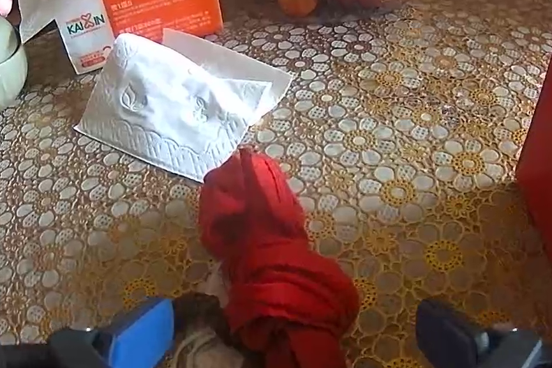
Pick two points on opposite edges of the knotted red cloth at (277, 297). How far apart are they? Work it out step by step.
Physical size ~ 4.7 cm
Opposite edges: (225, 315), (348, 275)
Size in pixels = sqrt((348 - 225)**2 + (315 - 275)**2) = 129 px
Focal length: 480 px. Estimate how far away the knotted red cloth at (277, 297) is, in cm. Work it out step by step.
Distance from the camera = focal length * physical size / size in pixels = 480 * 4.7 / 129 = 17.5 cm
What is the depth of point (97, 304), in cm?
21.7
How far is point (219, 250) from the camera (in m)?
0.193
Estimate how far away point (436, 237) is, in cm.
22.7
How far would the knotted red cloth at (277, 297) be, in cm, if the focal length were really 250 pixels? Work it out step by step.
Distance from the camera = focal length * physical size / size in pixels = 250 * 4.7 / 129 = 9.1 cm
